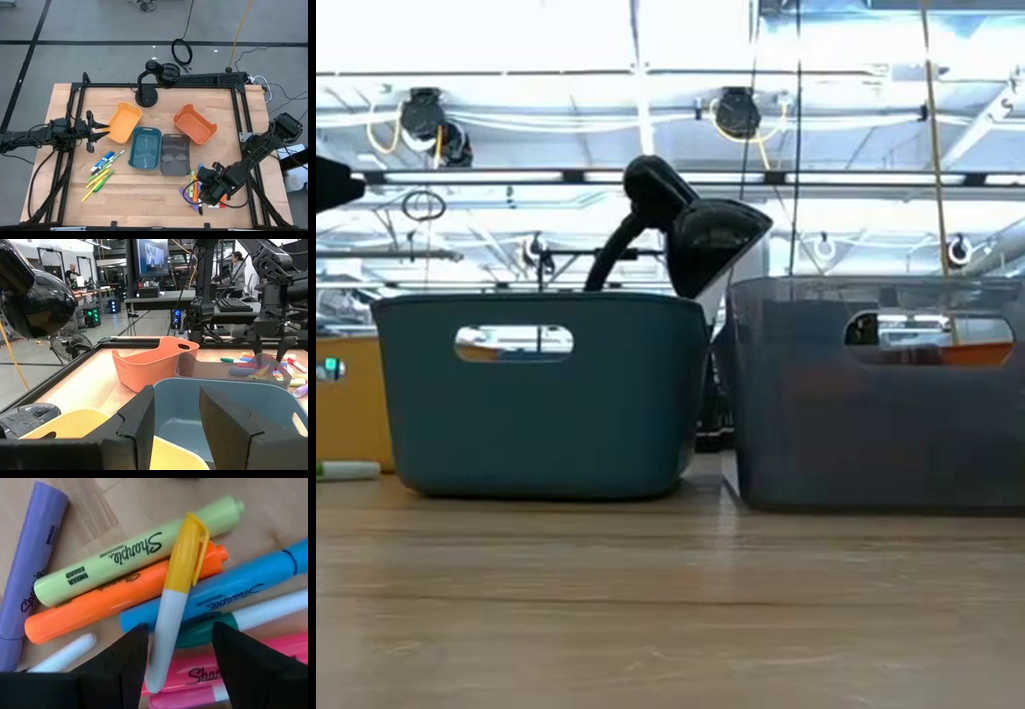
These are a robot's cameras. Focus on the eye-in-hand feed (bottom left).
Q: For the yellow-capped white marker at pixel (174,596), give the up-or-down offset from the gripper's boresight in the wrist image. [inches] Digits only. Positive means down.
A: -0.8
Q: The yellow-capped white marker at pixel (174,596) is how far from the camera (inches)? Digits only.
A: 3.7
